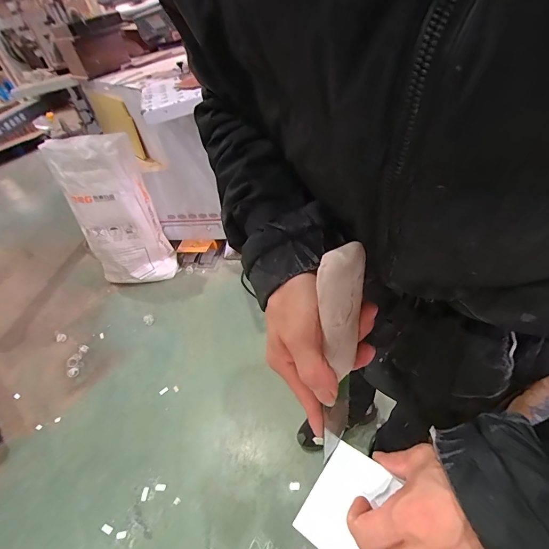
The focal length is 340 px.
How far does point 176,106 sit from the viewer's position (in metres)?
1.110

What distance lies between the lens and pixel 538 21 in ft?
0.350

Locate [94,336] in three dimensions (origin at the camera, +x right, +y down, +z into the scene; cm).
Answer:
(-79.7, 27.3, 149.4)

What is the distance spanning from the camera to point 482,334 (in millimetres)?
317

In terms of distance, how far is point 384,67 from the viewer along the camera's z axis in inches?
5.65

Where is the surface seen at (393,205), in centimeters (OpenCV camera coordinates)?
(6.4, -3.7, 18.1)

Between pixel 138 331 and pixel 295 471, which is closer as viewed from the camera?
pixel 295 471

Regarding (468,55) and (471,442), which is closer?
(468,55)

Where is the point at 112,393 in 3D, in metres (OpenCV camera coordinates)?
(-0.605, 0.443, 1.260)

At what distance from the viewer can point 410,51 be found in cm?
13.5

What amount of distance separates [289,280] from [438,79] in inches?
6.09

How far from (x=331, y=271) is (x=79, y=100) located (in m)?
2.820

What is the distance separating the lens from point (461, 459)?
0.225 m

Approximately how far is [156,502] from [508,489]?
1.074m

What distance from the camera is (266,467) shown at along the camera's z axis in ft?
3.377

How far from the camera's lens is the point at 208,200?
1.686 metres

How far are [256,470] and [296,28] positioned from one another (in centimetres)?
112.0

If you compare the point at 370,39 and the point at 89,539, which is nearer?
the point at 370,39

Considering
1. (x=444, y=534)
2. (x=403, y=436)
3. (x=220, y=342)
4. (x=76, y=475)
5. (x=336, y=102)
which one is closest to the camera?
(x=336, y=102)

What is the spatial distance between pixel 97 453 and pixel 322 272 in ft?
4.116

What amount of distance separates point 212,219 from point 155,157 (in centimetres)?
42.0

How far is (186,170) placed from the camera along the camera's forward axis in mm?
1610

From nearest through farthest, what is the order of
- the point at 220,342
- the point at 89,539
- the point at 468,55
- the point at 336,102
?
the point at 468,55 < the point at 336,102 < the point at 89,539 < the point at 220,342
